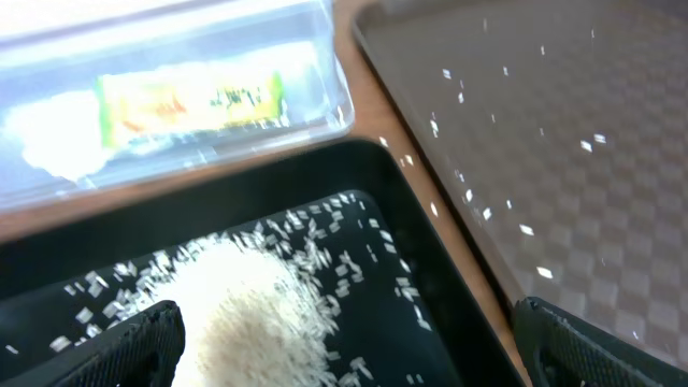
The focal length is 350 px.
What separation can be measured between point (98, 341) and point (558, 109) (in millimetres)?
296

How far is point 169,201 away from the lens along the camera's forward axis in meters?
0.196

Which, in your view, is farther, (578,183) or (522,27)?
(522,27)

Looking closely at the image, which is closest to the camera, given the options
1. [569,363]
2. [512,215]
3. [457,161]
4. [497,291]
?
[569,363]

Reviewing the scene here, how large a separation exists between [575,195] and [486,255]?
0.074 metres

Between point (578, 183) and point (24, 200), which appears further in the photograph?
point (24, 200)

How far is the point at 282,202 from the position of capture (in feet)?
0.723

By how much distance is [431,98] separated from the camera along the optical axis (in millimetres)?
280

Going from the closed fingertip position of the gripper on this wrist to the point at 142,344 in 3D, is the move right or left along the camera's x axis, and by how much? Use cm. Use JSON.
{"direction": "left", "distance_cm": 4.6}

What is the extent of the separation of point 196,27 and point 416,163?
16.0 centimetres

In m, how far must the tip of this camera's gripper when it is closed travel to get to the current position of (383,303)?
0.092

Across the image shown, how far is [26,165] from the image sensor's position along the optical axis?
244mm

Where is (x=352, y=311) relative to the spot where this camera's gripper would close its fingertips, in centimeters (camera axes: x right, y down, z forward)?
(0.4, 2.7, 8.6)

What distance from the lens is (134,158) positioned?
0.257 metres

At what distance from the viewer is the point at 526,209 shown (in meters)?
0.207

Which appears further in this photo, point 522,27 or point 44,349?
point 522,27

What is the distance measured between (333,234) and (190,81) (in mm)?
160

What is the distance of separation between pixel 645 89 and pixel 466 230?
0.644ft

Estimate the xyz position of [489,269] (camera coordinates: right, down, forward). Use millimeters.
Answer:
(76, 39, 183)

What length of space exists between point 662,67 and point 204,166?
14.45 inches

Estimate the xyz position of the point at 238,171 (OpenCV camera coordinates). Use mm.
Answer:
(-61, -13, 197)

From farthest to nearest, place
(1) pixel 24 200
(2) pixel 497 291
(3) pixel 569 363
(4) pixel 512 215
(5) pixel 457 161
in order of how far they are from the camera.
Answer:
(1) pixel 24 200, (5) pixel 457 161, (4) pixel 512 215, (2) pixel 497 291, (3) pixel 569 363

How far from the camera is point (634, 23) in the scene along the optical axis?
318mm

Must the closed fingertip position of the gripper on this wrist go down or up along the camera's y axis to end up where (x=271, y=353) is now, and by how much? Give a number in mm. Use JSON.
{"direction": "down", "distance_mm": 44}

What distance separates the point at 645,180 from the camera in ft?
0.694

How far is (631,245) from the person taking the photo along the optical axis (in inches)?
7.35

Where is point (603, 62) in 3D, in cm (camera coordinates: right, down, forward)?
(21.4, -11.0, 28.7)
